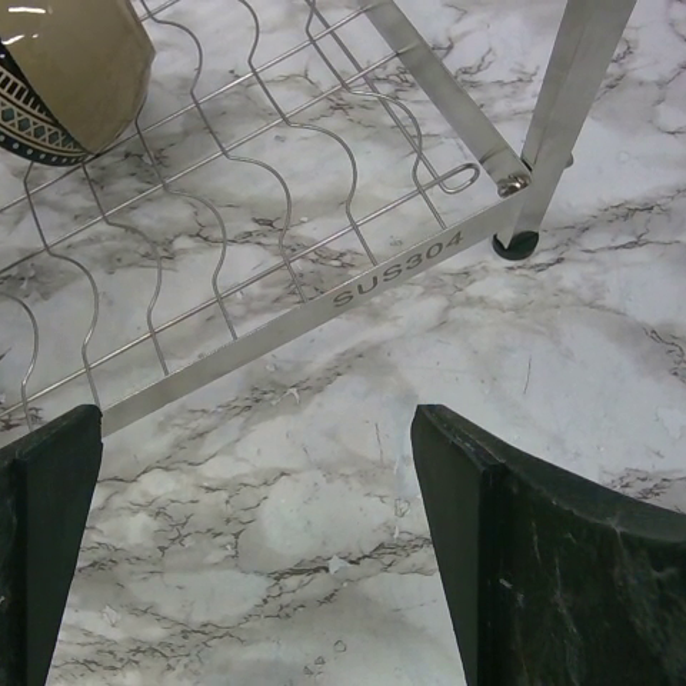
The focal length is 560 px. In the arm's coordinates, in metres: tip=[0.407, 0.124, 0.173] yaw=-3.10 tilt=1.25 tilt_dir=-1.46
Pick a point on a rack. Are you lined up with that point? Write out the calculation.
Rack: pixel (295, 175)
Where the gripper would land if lowered straight down: (332, 483)
Gap right in the image ≈ -0.013 m
Gap up in the image ≈ 0.189 m
Image right, in the arm's axes = (cos(yaw), sin(yaw)) = (cos(-3.10), sin(-3.10)) = (-0.999, -0.042)
Image up, in the arm's axes = (-sin(yaw), cos(yaw)) = (0.042, -0.999)
Move = gap right · image right + gap up · image up = -0.013 · (-0.999, -0.042) + 0.189 · (0.042, -0.999) = (0.021, -0.188) m
Goal = tip + move = (0.407, 0.124) + (0.021, -0.188) = (0.428, -0.064) m
Distance to move = √(0.021² + (-0.188)²) = 0.189 m
Lined up (within 0.02 m)? 0.189 ≥ 0.02, so no
